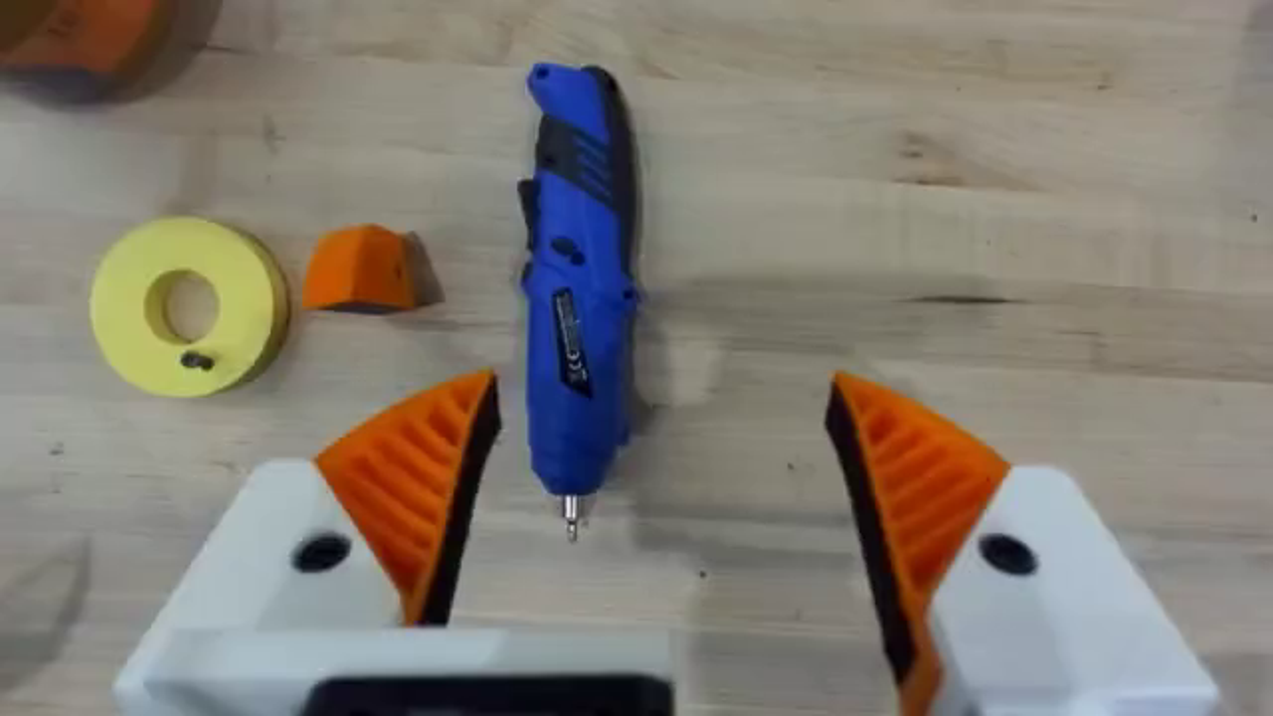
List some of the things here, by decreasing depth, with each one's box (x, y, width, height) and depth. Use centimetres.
yellow ring: [90, 217, 198, 181]; 35.7 cm
blue electric screwdriver: [519, 64, 119, 477]; 33.8 cm
small orange plastic block: [302, 225, 116, 89]; 31.0 cm

